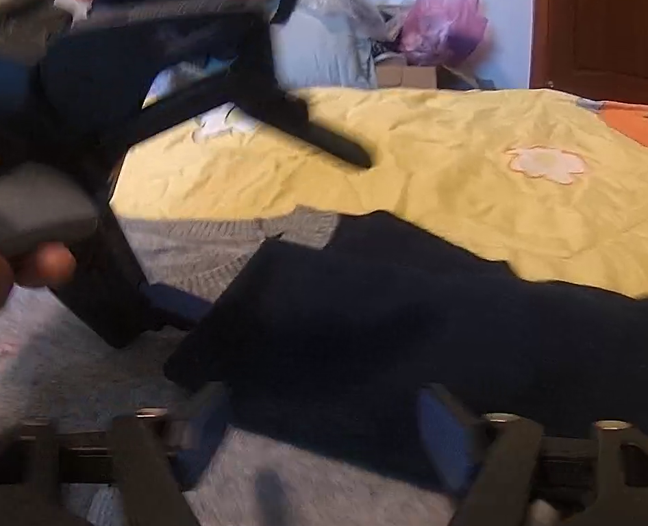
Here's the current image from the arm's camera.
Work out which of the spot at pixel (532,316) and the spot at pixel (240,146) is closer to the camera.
The spot at pixel (532,316)

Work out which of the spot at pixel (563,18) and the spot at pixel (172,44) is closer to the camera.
The spot at pixel (172,44)

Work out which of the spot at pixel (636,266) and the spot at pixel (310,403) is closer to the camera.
The spot at pixel (310,403)

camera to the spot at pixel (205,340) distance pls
21.0 centimetres

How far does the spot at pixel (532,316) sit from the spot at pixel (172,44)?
17.2 centimetres

